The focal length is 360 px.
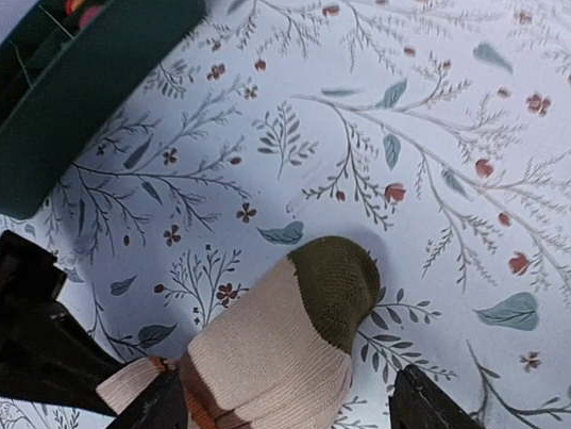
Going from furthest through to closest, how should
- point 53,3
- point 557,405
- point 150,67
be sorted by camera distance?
point 53,3, point 150,67, point 557,405

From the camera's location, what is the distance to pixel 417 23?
0.227 m

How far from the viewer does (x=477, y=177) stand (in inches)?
7.04

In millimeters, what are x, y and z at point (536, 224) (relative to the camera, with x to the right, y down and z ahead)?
(132, 6, 160)

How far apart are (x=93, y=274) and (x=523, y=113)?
1.032ft

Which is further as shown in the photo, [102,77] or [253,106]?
[102,77]

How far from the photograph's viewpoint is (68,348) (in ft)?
0.479

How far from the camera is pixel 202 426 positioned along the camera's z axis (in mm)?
156

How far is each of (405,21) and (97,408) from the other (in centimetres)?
31.3

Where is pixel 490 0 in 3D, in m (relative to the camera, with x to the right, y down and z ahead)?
(0.158, -0.162, 0.213)

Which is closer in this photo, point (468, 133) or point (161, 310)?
point (468, 133)

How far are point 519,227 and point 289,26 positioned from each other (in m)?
0.224

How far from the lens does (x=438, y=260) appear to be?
173mm

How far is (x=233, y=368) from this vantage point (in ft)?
0.553

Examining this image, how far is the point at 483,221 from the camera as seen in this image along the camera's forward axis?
170 mm

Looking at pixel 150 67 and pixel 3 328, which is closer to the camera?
pixel 3 328

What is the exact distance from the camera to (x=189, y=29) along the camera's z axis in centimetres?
30.5

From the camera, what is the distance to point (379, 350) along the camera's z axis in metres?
0.168

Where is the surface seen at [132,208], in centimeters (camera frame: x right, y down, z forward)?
(-11.4, -0.4, 25.4)

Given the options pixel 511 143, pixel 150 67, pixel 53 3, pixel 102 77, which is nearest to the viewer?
pixel 511 143

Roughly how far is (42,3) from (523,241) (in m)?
0.551

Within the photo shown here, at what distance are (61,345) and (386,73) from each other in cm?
24.6

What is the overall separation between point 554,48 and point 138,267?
0.327m
